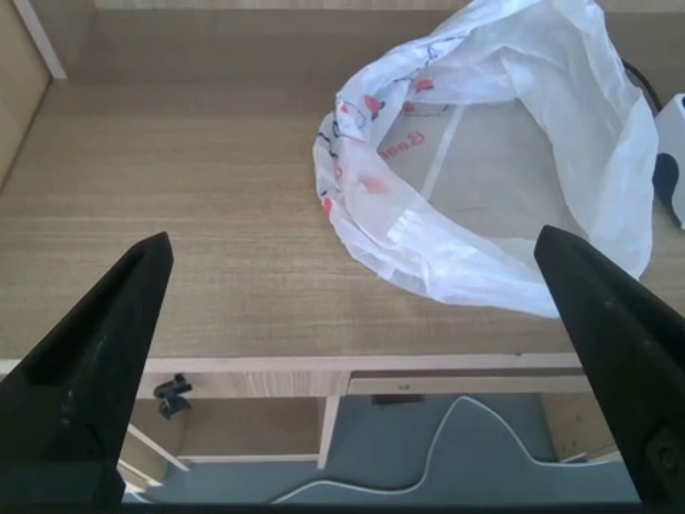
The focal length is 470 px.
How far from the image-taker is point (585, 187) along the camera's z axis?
1.346 feet

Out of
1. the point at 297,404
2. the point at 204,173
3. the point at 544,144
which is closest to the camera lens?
the point at 204,173

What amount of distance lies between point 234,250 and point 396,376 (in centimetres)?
18.6

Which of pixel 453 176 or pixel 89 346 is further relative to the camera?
pixel 453 176

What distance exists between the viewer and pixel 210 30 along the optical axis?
1.783 feet

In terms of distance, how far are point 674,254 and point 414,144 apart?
24.5cm

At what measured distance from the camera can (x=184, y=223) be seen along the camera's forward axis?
0.390 meters

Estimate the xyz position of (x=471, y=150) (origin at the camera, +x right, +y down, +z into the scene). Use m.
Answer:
(0.126, -0.103, 0.465)

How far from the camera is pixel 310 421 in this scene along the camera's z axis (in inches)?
33.33

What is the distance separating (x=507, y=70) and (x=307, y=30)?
9.23 inches

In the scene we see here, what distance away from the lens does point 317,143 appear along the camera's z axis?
0.424 m

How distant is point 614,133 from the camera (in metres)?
0.384

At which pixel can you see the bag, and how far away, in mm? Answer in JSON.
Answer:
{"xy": [495, 157], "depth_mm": 463}

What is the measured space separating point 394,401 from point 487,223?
0.693 m

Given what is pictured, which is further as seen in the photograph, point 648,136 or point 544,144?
point 544,144

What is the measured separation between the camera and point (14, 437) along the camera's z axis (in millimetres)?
66

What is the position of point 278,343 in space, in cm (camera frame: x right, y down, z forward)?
(-4.6, 6.5, 34.1)

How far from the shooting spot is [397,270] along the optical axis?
366 millimetres
